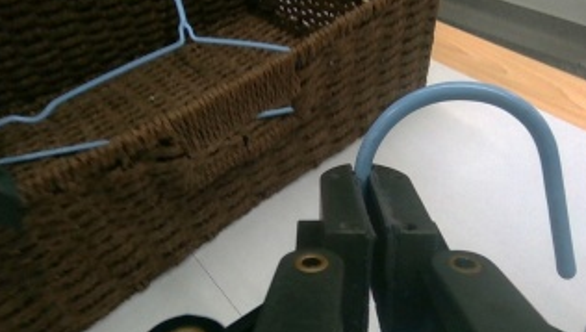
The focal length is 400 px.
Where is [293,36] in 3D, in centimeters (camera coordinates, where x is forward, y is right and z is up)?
(45.8, 0.2, 14.5)

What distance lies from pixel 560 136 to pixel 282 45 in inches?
11.26

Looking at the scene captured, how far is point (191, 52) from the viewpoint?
45.4 centimetres

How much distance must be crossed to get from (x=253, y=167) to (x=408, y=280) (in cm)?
21.2

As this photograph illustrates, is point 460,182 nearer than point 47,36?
Yes

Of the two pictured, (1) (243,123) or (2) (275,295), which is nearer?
(2) (275,295)

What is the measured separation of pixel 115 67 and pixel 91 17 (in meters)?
0.06

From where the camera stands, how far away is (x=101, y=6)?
0.40 metres

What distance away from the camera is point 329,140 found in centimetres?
31.4

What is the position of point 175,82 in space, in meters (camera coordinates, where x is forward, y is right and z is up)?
(0.420, -0.118, 0.084)

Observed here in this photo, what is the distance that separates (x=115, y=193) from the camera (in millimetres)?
212

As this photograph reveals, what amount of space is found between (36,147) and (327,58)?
11.02 inches

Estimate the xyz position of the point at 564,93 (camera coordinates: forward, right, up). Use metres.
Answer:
(0.376, 0.267, 0.071)

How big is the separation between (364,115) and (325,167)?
5.3cm

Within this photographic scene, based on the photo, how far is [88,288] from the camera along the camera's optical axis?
9.40 inches

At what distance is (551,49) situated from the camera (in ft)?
4.70

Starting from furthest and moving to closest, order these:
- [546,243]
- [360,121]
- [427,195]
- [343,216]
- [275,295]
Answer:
1. [360,121]
2. [427,195]
3. [546,243]
4. [343,216]
5. [275,295]

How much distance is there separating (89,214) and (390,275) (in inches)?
7.12

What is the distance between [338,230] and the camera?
7.7cm

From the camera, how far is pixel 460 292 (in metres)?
0.06

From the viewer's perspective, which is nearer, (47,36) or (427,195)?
(427,195)

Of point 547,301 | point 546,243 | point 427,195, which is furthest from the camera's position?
point 427,195

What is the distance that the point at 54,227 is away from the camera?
0.20 m
